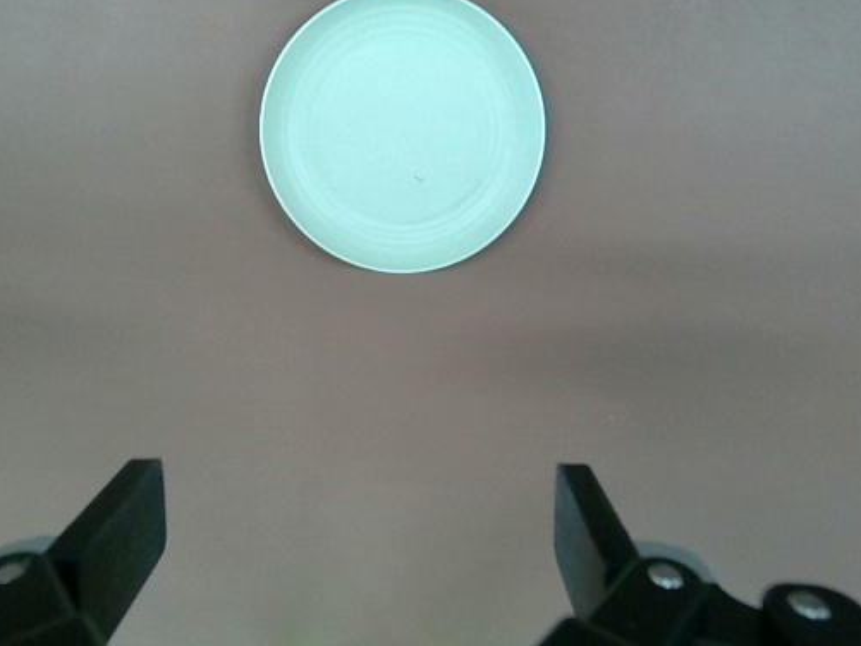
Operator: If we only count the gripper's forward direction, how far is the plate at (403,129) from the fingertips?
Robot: Approx. 394 mm
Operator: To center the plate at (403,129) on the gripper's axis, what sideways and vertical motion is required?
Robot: 9 mm to the right, 102 mm up
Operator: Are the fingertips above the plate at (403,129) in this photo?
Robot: No
